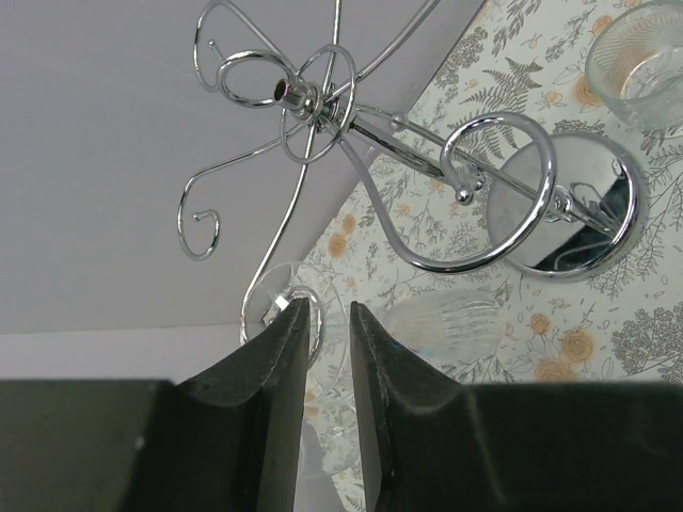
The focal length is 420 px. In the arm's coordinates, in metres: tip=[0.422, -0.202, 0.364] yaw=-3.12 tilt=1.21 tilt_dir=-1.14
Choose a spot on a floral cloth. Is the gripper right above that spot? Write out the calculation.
Floral cloth: at (610, 325)
Spot straight below the gripper: (603, 318)
Offset right in the picture ≈ 0.006 m
Offset up in the picture ≈ -0.007 m
Picture right, in the arm's axes = (cos(yaw), sin(yaw)) = (cos(-3.12), sin(-3.12)) = (-1.000, -0.022)
Picture up, in the arm's axes = (-sin(yaw), cos(yaw)) = (0.022, -1.000)
Move = offset right × picture right + offset up × picture up = 0.006 × (-1.000, -0.022) + (-0.007) × (0.022, -1.000) = (-0.006, 0.007) m
Target = tip + move = (0.422, -0.202) + (-0.006, 0.007) = (0.416, -0.195) m
Length of the move = √((-0.006)² + 0.007²) = 0.009 m
Lined up (within 0.02 m)? 0.009 < 0.02, so yes
